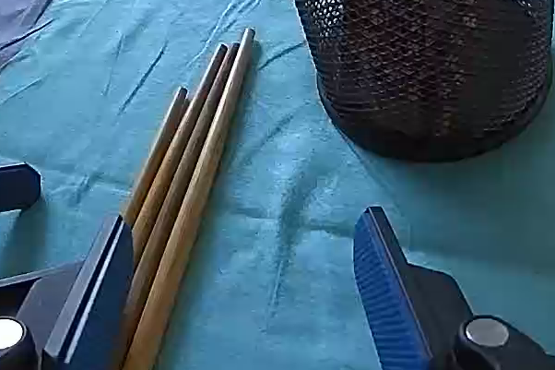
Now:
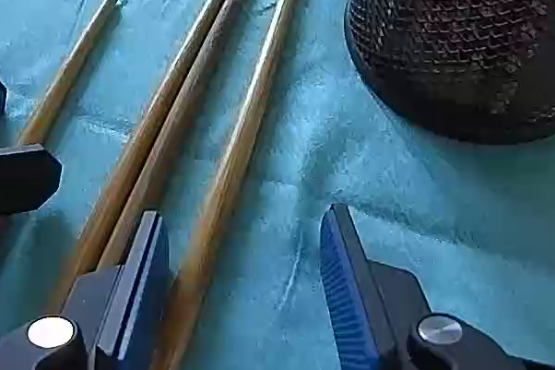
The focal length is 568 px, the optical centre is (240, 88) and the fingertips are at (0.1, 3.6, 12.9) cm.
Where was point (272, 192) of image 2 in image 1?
[259, 227]
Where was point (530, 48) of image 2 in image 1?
[458, 75]
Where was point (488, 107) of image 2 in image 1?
[431, 132]
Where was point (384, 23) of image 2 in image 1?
[337, 76]
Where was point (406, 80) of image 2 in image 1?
[363, 119]
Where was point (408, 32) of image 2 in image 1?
[357, 80]
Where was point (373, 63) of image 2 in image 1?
[337, 108]
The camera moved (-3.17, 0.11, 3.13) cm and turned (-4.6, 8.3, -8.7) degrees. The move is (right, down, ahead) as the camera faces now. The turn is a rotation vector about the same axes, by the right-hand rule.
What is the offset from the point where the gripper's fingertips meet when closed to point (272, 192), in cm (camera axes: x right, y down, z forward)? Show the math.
Match in image 1: (259, 227)
Lens distortion: small
With the camera's turn undone = (259, 227) rotated by (4.6, -8.3, 8.7) degrees = (159, 176)
Disparity in x = 159 − 272 = -113 px
Pixels from centre = 159 − 240 = -81 px
Depth = (focal length × move right − pixels from centre × move ahead) ÷ disparity = (568 × (-3.17) − (-81) × 3.13) ÷ (-113) = (-1800.56 − (-253.53)) ÷ (-113) = -1547.03 ÷ (-113) = 13.7 cm
Right of the camera = (x − centre x) × depth ÷ focal length = (272 − 240) × 13.7 ÷ 568 = 0.8 cm
Down from the camera = (y − centre y) × depth ÷ focal length = (192 − 88) × 13.7 ÷ 568 = 2.5 cm
Offset = (right, down, depth) − fingertips = (0.8, 2.5, 13.7) − (0.1, 3.6, 12.9) = (0.7, -1.1, 0.8) cm
Between the fingers? maybe
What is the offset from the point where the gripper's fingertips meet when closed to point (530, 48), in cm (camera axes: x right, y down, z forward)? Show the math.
Match in image 1: (458, 75)
Lens distortion: too large to triangulate
Depth ≈ 11.5 cm
Right of the camera ≈ 6.5 cm
Down from the camera ≈ -0.9 cm
Offset = (right, down, depth) − fingertips = (6.5, -0.9, 11.5) − (0.1, 3.6, 12.9) = (6.4, -4.5, -1.4) cm
Between the fingers? no
